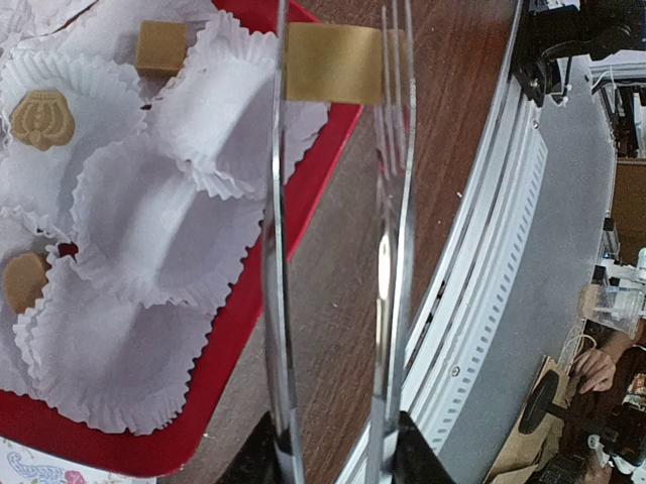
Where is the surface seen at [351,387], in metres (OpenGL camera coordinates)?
(0.014, -0.093, -0.219)

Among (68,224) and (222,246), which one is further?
(222,246)

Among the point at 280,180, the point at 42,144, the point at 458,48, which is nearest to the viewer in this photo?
the point at 280,180

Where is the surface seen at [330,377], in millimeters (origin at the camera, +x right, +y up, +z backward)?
(0, -80, -207)

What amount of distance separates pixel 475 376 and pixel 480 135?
231 mm

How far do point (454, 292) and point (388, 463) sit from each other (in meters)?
0.21

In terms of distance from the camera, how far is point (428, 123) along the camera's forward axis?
8.81 inches

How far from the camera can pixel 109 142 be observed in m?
0.11

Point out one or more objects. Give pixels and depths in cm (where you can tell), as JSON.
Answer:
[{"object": "embossed round chocolate", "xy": [41, 119]}, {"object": "red box", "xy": [236, 333], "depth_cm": 11.7}, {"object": "tan chocolate block", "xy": [333, 63], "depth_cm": 7.4}, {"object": "square chocolate", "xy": [162, 45], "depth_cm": 10.8}]

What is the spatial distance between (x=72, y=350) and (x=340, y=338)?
15.1 centimetres

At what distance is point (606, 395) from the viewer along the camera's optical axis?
0.57 m

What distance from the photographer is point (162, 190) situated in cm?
12.2

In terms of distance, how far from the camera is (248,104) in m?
0.14

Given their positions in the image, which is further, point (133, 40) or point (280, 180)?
point (133, 40)

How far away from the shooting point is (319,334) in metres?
0.20

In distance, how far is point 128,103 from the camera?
0.343 feet

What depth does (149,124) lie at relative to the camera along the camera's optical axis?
0.11m

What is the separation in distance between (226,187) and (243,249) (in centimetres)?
2.7
